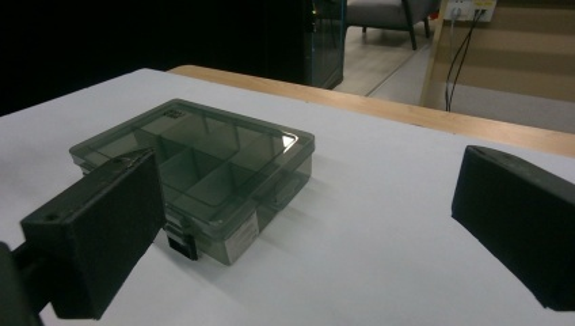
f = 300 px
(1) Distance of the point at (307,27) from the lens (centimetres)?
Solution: Roughly 148.5 centimetres
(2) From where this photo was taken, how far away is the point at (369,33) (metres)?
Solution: Roughly 3.677 metres
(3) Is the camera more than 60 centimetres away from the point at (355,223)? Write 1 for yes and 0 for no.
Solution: 0
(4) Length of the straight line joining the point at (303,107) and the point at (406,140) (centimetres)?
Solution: Roughly 15.3 centimetres
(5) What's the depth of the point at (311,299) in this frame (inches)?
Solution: Roughly 7.6 inches
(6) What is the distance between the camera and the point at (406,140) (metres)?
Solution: Roughly 0.345 metres
